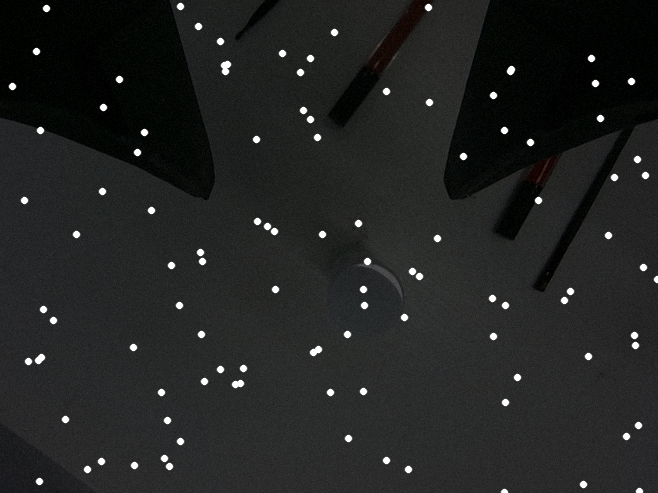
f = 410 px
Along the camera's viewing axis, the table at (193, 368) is 276 millimeters out.
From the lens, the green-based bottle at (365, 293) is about 156 millimeters away.
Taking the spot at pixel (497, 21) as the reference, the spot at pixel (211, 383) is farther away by 171 millimeters.
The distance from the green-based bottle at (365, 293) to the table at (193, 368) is 173 millimeters.
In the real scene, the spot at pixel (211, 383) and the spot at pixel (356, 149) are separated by 186 millimeters, point to point.
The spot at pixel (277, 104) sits 265 millimeters from the camera.
